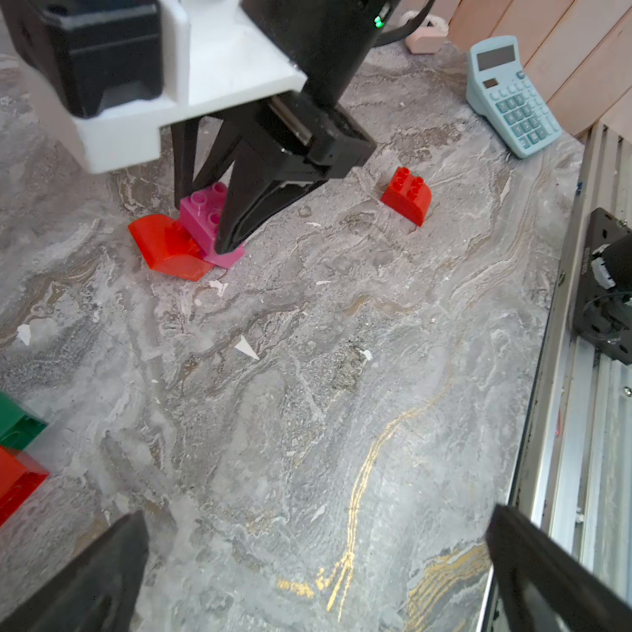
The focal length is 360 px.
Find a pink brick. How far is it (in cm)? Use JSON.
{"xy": [203, 205], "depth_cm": 20.9}
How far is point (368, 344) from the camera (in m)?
0.278
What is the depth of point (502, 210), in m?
0.394
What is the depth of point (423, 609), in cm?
21.8
